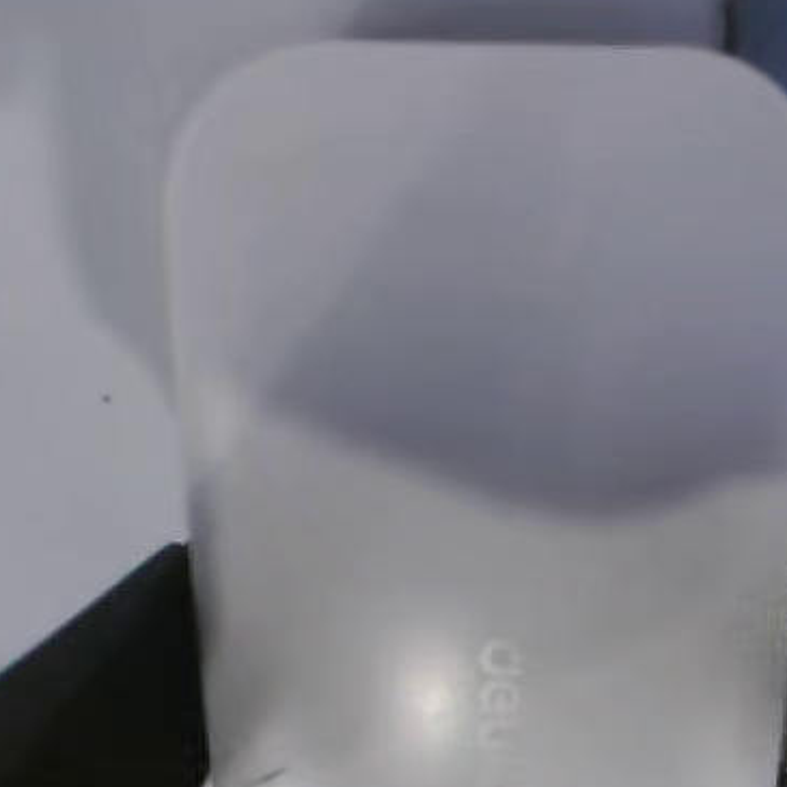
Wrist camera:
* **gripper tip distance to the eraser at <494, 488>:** 27 mm
